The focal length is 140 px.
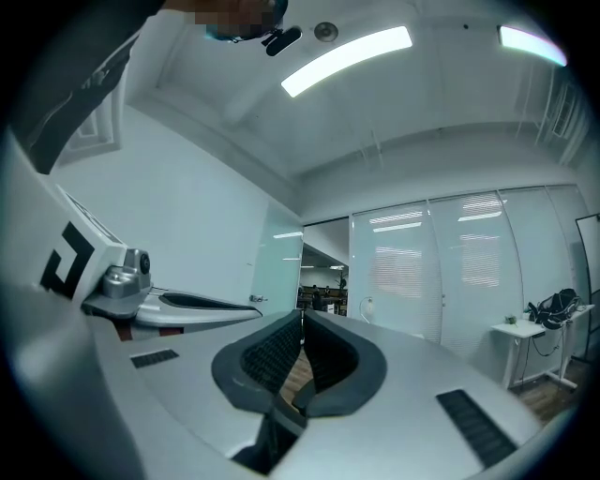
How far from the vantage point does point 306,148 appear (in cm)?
217.2

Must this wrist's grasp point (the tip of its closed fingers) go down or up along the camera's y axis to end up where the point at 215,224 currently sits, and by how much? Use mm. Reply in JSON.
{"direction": "up", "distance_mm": 209}

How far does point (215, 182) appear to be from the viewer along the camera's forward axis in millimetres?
1467

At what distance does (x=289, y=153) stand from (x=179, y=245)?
2198 mm

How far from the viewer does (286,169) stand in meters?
2.516

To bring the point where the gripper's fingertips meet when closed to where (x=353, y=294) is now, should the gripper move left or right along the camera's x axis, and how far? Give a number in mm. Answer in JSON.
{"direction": "right", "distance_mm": 702}

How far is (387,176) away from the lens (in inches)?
71.08

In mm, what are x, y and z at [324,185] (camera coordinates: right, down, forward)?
(445, -999, 2545)

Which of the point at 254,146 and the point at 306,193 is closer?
the point at 254,146

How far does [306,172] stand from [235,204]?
1.650m

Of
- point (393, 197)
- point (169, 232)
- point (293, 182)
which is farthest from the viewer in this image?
point (293, 182)

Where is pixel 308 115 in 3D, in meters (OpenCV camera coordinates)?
(0.108, -1.708, 1.609)

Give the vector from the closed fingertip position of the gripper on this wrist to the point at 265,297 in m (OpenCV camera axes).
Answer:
(-0.479, 0.764, 1.727)

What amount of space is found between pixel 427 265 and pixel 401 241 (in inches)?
16.54

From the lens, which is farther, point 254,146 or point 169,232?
point 254,146

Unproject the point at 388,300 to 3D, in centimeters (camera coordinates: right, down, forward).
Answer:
(102.6, 73.0, 143.1)

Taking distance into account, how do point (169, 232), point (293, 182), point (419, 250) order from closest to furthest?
1. point (169, 232)
2. point (419, 250)
3. point (293, 182)

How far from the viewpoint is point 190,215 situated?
1261mm

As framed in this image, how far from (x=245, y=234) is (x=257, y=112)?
1.760 metres

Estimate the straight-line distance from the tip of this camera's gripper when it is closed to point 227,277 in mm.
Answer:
1676

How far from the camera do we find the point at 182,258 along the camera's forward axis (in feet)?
3.857

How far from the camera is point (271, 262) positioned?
1971mm

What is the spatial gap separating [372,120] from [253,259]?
2.520m

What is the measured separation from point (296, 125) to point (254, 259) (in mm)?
2022

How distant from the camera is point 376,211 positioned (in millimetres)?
1828

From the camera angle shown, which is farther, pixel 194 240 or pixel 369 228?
pixel 369 228

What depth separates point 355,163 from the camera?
7.285 ft
